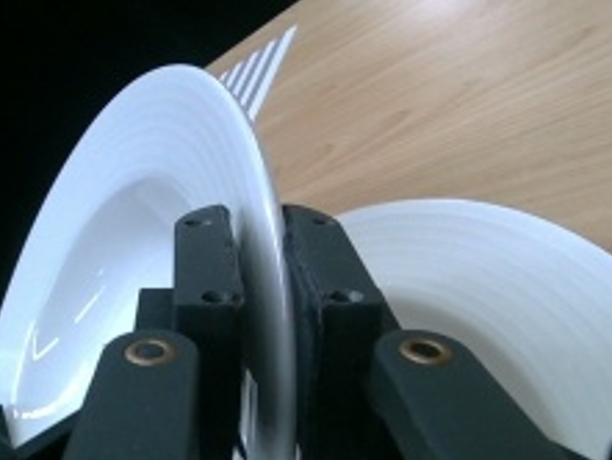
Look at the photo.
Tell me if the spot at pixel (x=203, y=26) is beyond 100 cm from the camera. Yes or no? Yes
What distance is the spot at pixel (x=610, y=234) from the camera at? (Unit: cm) 19.4 cm
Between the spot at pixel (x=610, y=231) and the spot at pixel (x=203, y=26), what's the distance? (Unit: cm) 134.3 cm
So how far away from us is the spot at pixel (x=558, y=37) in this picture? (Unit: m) 0.268 m
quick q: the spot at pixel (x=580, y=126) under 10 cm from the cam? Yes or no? No
